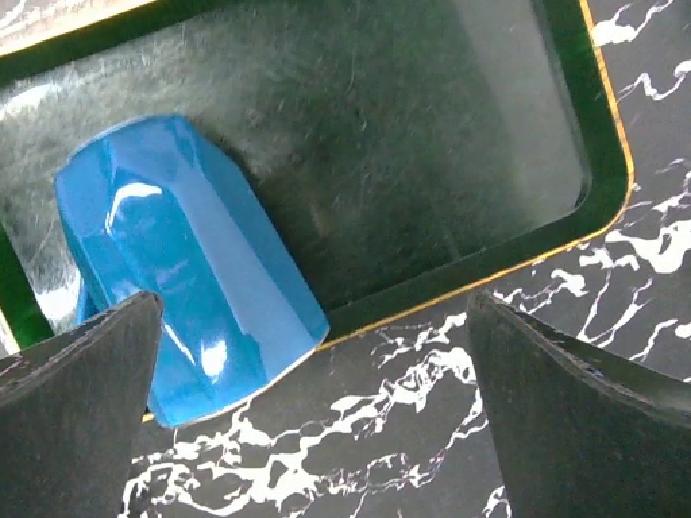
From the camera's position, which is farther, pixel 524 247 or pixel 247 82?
pixel 524 247

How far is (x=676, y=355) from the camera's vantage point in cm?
32.2

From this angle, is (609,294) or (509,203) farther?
(609,294)

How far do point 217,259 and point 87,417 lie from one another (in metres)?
0.10

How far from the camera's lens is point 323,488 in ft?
0.98

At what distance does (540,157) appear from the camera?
0.29 metres

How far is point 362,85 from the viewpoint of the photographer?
26.7 cm

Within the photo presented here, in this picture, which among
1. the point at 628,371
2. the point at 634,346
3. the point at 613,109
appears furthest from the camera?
the point at 634,346

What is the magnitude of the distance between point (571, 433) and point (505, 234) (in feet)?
0.69

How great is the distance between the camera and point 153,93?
25.1 centimetres

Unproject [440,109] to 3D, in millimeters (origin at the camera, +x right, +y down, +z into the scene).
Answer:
(49, -78, 275)

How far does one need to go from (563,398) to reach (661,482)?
2.6cm

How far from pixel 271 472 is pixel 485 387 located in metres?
0.20

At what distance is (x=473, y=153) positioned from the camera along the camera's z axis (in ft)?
0.92

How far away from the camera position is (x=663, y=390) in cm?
8.2

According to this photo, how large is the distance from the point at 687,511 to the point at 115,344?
0.10 meters

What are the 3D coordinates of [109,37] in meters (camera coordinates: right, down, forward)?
(-0.111, -0.104, 0.238)

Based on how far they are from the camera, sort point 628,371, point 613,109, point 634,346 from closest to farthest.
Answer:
point 628,371
point 613,109
point 634,346

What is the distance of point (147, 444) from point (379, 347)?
0.14 m

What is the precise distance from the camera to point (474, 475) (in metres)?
0.31

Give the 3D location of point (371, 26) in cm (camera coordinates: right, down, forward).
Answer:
(1.3, -11.8, 26.3)

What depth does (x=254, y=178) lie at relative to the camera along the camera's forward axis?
10.44 inches

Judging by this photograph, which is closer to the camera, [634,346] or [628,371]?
[628,371]
